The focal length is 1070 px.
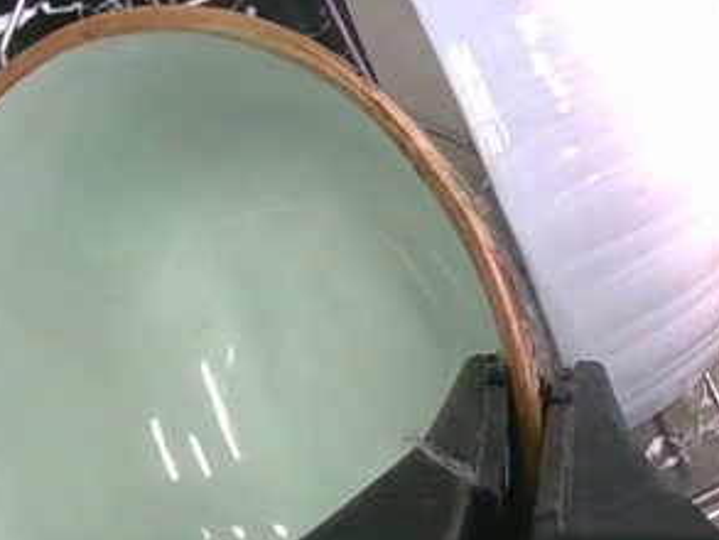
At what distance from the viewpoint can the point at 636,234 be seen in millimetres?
148

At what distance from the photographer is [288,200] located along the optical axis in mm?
182

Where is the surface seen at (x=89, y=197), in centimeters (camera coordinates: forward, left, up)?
(18.8, 4.3, 1.2)

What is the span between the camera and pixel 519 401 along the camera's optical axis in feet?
0.42

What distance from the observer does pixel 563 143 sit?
5.76 inches

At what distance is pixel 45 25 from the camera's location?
0.33 metres

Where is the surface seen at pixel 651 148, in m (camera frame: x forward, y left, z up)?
(0.149, -0.042, 0.018)

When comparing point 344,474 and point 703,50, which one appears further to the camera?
point 344,474

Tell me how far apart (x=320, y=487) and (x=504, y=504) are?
0.291ft

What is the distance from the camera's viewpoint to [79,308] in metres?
0.20

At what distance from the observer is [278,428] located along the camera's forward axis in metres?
0.19

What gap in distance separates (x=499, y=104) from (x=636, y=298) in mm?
34

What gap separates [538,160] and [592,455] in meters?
0.05

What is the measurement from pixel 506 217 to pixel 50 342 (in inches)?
3.54

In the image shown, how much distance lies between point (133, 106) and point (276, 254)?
33 millimetres

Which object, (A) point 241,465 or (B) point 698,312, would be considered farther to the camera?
(A) point 241,465

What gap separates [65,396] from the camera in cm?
19.7

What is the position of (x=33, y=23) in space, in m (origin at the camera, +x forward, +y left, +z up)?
(0.330, 0.090, 0.071)

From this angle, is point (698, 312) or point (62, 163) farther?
point (62, 163)

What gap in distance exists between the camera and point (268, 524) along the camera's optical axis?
193mm

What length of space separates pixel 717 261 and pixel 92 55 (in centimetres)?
9.7
